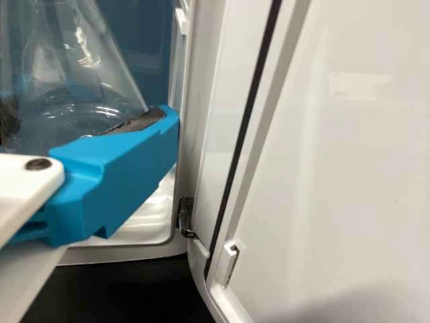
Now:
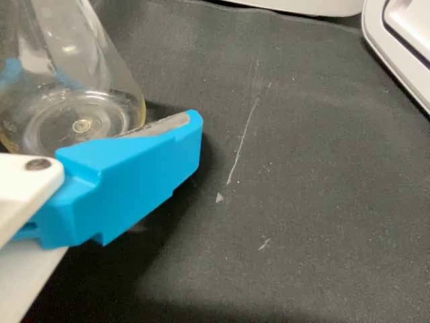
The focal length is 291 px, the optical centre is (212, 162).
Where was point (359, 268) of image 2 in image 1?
out of view
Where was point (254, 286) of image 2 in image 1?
out of view
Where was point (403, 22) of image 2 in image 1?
[225, 301]
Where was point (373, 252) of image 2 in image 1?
out of view
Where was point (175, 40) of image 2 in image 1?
out of view
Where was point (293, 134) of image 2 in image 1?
out of view
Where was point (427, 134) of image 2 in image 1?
out of view
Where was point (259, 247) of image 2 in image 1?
out of view
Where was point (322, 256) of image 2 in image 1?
out of view
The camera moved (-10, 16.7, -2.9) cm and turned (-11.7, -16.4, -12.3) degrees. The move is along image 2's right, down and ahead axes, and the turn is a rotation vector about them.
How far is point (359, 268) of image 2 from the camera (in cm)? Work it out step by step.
Match in image 1: out of view, so can't triangulate
Depth by eye ≈ 15.3 cm
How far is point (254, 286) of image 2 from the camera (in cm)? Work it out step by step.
Match in image 1: out of view, so can't triangulate
Depth by eye ≈ 14.3 cm
